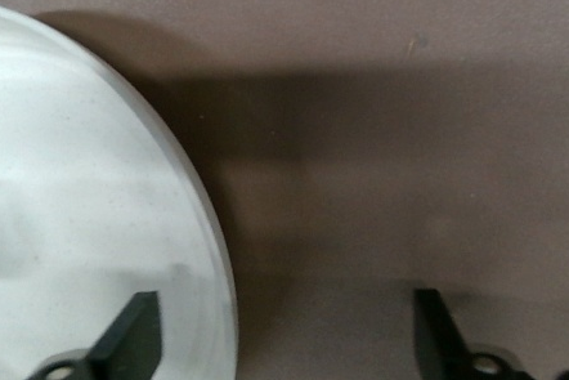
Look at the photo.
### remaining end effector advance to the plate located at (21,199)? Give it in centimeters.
3.3 centimeters from the fingertips.

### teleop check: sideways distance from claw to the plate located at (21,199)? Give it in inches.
Should be 4.1 inches left.

